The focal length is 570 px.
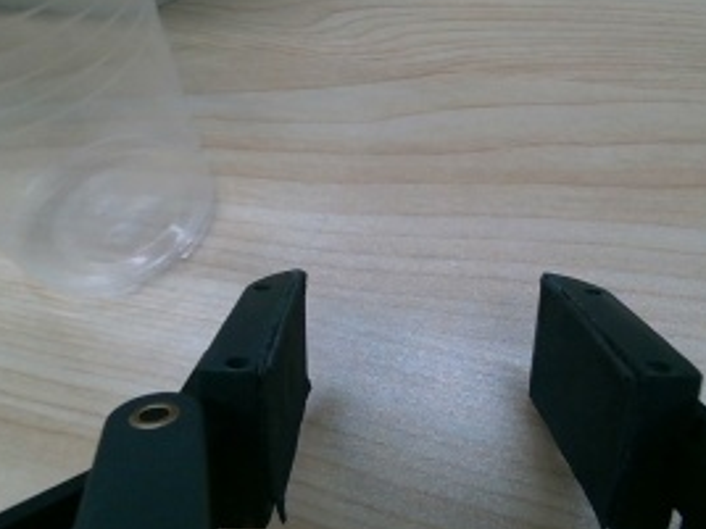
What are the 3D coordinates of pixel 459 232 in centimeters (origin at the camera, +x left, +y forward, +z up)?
(-2.5, 13.6, 0.7)

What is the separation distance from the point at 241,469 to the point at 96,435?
0.06 meters

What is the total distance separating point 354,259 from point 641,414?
0.08 meters

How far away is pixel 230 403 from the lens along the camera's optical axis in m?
0.07

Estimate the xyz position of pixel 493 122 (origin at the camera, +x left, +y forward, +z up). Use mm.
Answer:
(-39, 156, 39)

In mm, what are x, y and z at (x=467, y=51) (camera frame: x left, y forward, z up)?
(-35, 174, 65)

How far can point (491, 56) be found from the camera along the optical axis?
172 mm

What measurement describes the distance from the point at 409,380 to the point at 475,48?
110mm

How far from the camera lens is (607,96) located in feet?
0.52

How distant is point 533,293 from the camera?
0.12 meters

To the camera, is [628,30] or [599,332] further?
[628,30]

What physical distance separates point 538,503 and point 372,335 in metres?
0.05

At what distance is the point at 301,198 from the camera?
0.15 meters

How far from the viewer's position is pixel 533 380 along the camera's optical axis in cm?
10.9

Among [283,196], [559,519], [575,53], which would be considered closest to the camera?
[559,519]

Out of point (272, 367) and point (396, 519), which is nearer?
point (272, 367)

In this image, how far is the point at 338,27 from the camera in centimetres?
18.6

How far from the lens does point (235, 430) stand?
0.07 metres

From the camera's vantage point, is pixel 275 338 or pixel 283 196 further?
pixel 283 196

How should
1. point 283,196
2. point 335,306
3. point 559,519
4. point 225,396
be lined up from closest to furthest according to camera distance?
point 225,396 < point 559,519 < point 335,306 < point 283,196

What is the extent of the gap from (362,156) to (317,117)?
0.02 metres

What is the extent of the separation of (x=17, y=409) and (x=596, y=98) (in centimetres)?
16.2

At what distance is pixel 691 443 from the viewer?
0.212 ft
